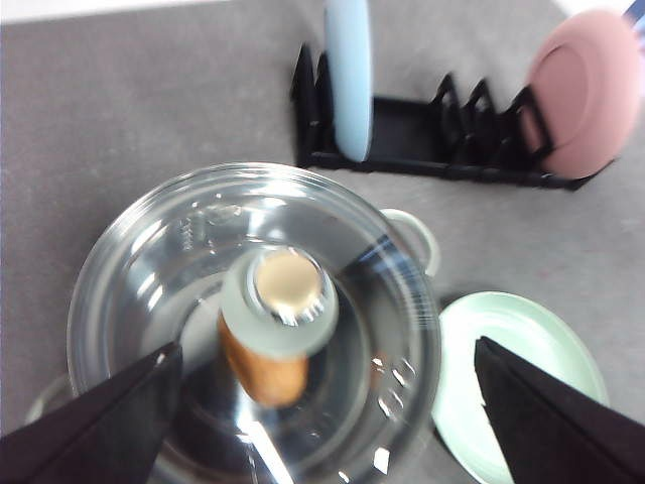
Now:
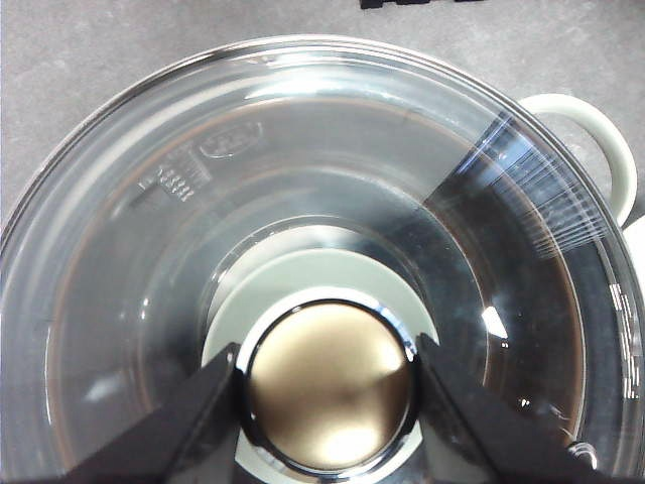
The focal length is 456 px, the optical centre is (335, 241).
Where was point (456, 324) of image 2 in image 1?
[347, 348]
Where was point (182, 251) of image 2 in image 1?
[179, 279]
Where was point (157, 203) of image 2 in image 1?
[179, 239]
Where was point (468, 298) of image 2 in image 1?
[355, 331]
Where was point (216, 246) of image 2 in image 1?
[197, 282]
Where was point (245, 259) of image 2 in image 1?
[213, 297]
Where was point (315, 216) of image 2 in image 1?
hidden
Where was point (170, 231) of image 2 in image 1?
[178, 261]
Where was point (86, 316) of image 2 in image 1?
[130, 293]
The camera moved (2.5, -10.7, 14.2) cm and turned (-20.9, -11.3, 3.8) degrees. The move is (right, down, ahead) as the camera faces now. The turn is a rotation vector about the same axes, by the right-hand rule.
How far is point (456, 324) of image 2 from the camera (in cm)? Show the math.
Same point in image 1: (347, 348)
Lens distortion: small
Corrected for the turn = (347, 348) rotated by (20.9, 11.3, -3.8) degrees = (440, 175)
Disparity in y = 175 − 324 = -149 px
Pixels from centre = 175 − 241 = -66 px
Depth = (focal length × move down − pixels from centre × move ahead) ÷ disparity = (456 × (-10.7) − (-66) × 14.2) ÷ (-149) = (-4879.2 − (-937.2)) ÷ (-149) = -3942 ÷ (-149) = 26.5 cm
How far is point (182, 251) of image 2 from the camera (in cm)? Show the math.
Same point in image 1: (179, 279)
Lens distortion: small
Corrected for the turn = (179, 279) rotated by (20.9, 11.3, -3.8) degrees = (269, 118)
Disparity in y = 118 − 251 = -133 px
Pixels from centre = 118 − 241 = -123 px
Depth = (focal length × move down − pixels from centre × move ahead) ÷ disparity = (456 × (-10.7) − (-123) × 14.2) ÷ (-133) = (-4879.2 − (-1746.6)) ÷ (-133) = -3132.6 ÷ (-133) = 23.6 cm
